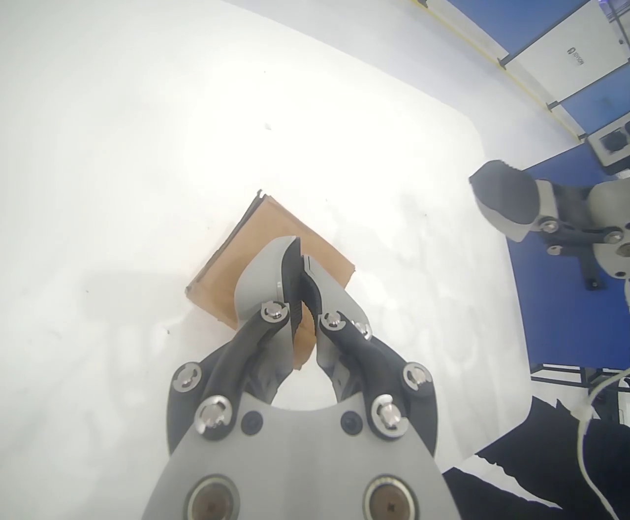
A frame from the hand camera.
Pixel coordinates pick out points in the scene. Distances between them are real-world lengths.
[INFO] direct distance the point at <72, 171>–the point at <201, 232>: 110mm
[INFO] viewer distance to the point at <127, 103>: 204mm
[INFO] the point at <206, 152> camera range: 227mm
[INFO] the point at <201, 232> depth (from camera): 210mm
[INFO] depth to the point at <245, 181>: 238mm
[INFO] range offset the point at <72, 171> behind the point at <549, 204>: 44mm
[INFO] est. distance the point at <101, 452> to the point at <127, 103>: 285mm
